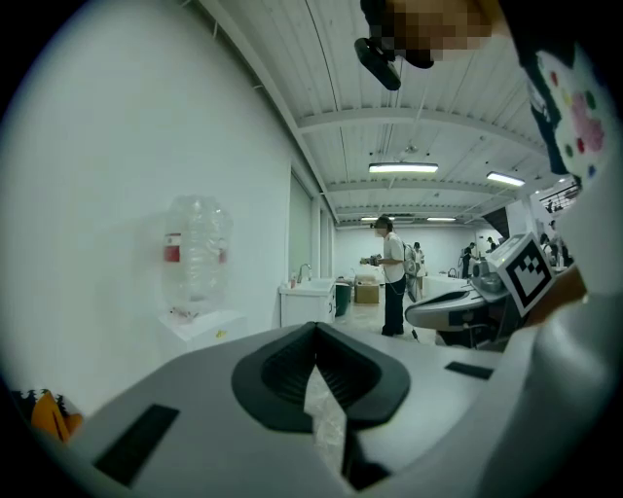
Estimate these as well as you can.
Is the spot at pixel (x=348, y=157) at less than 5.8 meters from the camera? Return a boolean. True
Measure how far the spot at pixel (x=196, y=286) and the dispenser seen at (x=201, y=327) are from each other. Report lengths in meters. 0.14
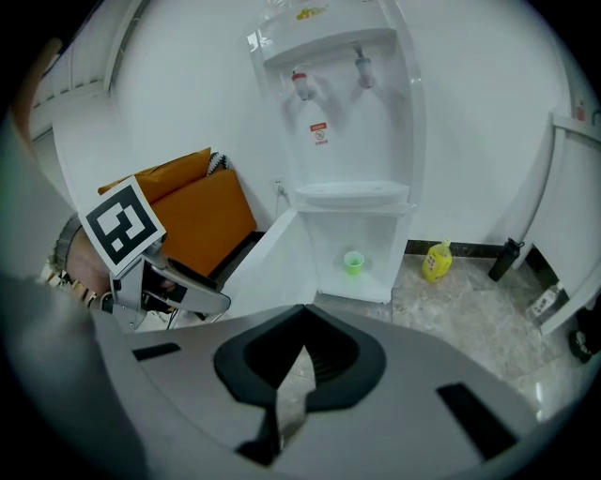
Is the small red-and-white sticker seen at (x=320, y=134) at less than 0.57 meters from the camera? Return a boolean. True
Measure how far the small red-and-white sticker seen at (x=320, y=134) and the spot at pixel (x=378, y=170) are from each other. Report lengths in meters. 0.14
